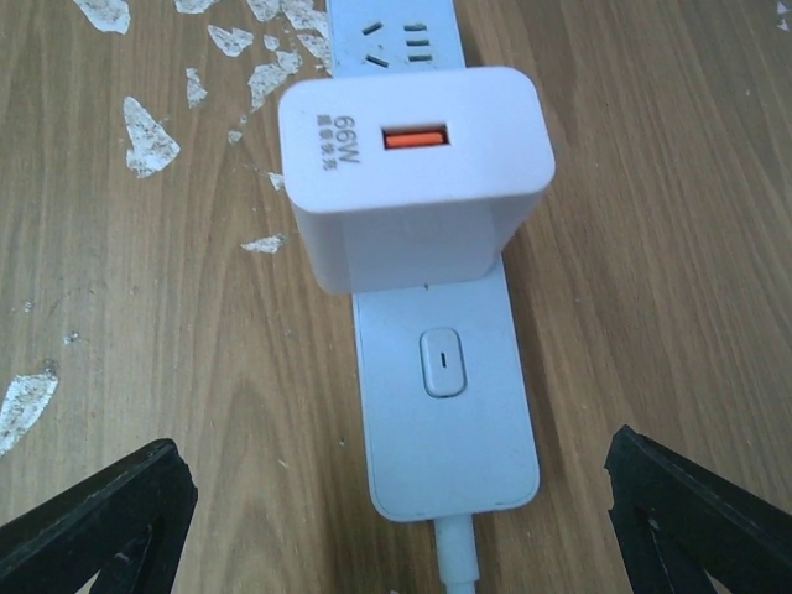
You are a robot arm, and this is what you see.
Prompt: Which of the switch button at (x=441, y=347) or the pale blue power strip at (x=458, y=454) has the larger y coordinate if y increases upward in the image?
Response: The switch button.

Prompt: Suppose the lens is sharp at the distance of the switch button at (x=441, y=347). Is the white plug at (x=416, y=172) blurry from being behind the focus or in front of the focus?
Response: In front of the focus.

